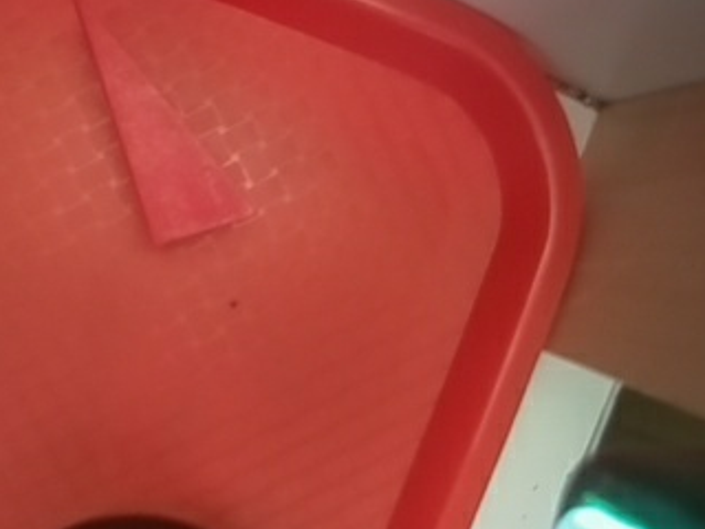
Input: I'd like to know the distance between the spot at (485, 212) and the spot at (369, 164). In centimeters, please. Reply in plain English.
Output: About 3.8 centimeters, straight-line.
Input: From this vantage point, how far off is the spot at (276, 353), in centimeters? Reply in plain English.
Output: It's 20.6 centimeters away.
Input: Straight-line distance, the spot at (276, 353) to the spot at (250, 294), in centimeters? Reply in plain English.
Output: Just about 1.9 centimeters.
